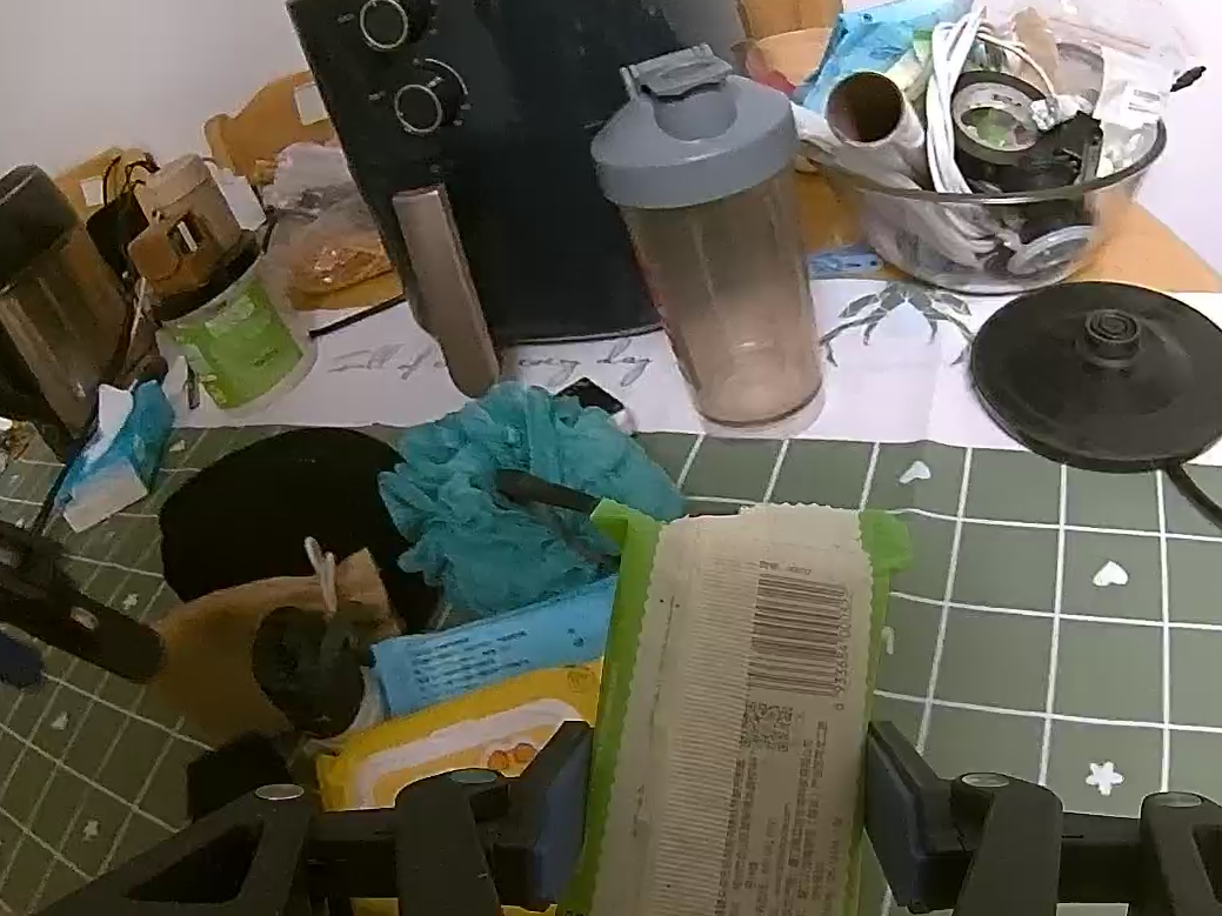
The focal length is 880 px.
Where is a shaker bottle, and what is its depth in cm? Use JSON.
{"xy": [692, 156], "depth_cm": 31.9}
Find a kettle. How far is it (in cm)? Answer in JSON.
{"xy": [19, 311], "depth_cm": 53.3}
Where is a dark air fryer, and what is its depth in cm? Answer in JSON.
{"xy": [469, 57], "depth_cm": 38.8}
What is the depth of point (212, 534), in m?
0.340
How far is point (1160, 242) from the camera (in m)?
0.494
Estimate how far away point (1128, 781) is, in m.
0.282
